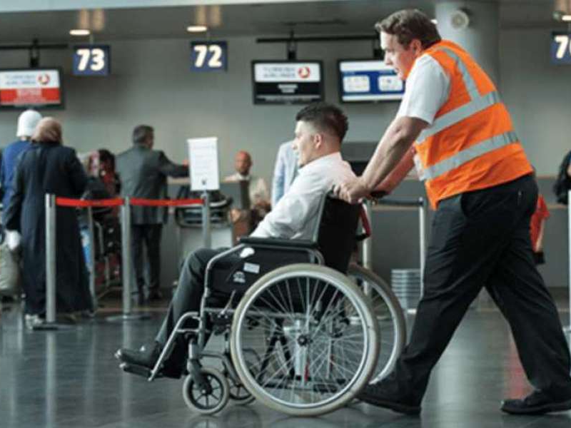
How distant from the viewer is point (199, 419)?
19.4 feet

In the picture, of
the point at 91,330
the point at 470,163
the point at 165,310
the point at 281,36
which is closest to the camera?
the point at 470,163

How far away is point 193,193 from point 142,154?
1.05m

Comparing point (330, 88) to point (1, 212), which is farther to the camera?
point (330, 88)

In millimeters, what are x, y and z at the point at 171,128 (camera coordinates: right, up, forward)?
(-1360, 1019, 18597)

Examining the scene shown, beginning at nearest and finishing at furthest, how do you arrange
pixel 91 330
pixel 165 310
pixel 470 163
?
pixel 470 163 → pixel 91 330 → pixel 165 310

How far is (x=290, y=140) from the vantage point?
18283 mm

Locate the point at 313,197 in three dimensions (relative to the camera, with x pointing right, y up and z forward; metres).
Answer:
(0.11, 0.07, 6.27)

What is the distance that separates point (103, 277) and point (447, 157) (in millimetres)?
8505

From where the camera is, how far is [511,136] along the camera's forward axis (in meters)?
5.97

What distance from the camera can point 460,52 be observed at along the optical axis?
5999 mm

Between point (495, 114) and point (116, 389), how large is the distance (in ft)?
7.35

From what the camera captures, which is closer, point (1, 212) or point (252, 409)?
point (252, 409)

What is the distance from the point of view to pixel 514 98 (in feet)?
58.7

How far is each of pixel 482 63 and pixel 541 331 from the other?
9.00 meters

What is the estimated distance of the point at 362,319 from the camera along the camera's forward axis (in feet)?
18.9

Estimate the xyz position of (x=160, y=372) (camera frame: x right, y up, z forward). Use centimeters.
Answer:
(-50, -63, 616)

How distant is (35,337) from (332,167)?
481 centimetres

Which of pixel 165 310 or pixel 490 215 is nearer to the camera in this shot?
pixel 490 215

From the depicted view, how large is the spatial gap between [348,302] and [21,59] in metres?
13.4

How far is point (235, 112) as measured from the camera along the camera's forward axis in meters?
18.5

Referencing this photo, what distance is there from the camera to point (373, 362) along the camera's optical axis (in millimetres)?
5742

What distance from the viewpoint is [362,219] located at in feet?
21.5
